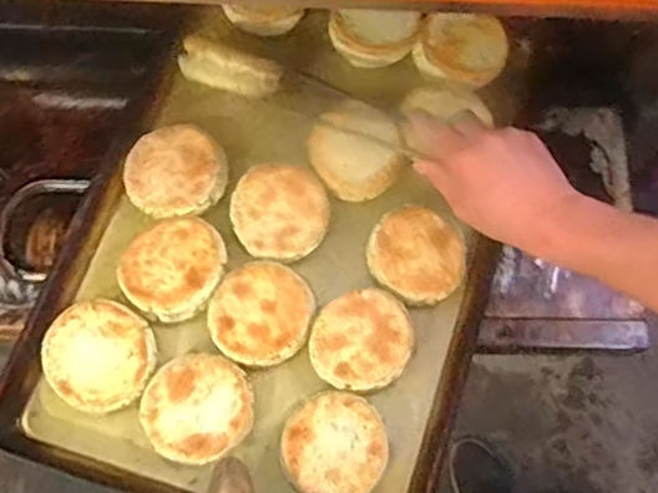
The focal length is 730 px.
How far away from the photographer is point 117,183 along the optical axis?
750 millimetres

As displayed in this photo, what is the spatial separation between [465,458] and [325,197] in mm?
979

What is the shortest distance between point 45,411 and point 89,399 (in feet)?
0.185

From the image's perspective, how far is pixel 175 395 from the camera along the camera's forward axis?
0.681m

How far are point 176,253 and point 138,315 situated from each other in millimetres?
69

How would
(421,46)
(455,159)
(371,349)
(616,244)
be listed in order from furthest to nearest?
(421,46)
(371,349)
(455,159)
(616,244)

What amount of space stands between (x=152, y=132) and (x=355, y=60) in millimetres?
229

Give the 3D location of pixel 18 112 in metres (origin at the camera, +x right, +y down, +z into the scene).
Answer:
(-0.341, -0.148, 0.822)

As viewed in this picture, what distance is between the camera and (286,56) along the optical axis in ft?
2.854

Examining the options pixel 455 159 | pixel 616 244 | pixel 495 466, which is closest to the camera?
pixel 616 244

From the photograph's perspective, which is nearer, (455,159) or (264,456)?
(455,159)

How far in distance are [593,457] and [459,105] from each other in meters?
1.074

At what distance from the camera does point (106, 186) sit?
74.7 cm

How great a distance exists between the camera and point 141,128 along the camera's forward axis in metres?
0.762

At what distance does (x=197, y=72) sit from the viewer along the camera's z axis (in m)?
0.735

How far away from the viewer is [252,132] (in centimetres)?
79.9

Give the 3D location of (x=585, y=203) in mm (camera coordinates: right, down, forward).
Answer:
(205, -34, 574)

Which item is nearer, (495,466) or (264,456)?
(264,456)

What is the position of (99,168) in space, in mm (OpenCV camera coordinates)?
(-235, -80, 763)

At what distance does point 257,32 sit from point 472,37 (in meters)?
0.237

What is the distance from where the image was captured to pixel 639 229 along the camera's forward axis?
547 millimetres

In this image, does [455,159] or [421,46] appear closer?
[455,159]

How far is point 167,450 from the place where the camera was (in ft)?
2.229
